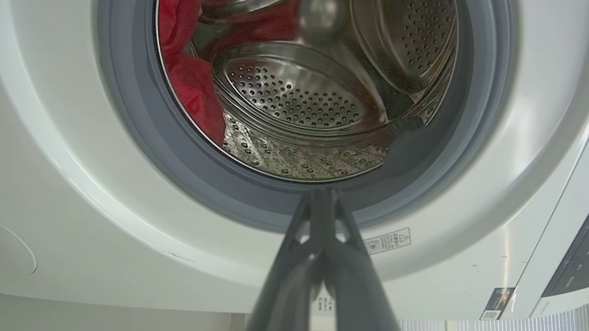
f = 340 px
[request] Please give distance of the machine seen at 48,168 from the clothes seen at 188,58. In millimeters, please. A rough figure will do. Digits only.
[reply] 266
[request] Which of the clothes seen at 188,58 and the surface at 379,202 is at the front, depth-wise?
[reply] surface at 379,202
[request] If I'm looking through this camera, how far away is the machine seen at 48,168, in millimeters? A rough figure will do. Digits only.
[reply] 361
